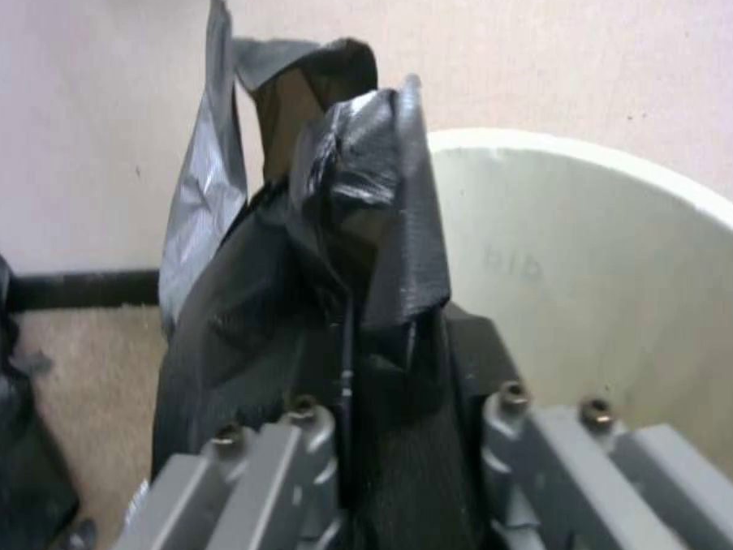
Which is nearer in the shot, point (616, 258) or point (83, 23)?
point (616, 258)

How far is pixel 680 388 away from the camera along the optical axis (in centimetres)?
20.4

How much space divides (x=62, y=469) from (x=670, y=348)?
0.548 m

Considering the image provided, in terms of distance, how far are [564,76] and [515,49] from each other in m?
0.049

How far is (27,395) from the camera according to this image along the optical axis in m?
0.464

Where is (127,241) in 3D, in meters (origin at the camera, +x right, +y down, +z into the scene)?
(-0.299, -0.032, 0.486)

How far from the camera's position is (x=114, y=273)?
0.519 m

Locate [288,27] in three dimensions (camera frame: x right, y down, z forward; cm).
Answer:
(-6.7, -15.8, 33.6)

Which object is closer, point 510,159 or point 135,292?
point 510,159

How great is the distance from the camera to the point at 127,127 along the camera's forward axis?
397 mm

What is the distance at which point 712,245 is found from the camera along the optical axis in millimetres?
180

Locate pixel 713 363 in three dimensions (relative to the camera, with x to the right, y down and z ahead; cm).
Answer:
(16.7, 3.2, 18.9)

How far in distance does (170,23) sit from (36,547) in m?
0.395

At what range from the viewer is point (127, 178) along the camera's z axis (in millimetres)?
432

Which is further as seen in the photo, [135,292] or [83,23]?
[135,292]

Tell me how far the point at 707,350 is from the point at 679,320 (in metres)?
0.015

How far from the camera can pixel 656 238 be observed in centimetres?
19.9

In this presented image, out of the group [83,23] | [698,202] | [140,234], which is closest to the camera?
[698,202]

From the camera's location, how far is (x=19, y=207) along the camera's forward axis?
18.41 inches

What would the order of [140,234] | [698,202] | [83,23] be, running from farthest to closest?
[140,234] > [83,23] > [698,202]

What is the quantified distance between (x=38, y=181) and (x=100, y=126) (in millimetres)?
116

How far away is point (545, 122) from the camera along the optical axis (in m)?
0.366

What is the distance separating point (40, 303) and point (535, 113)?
0.665 m
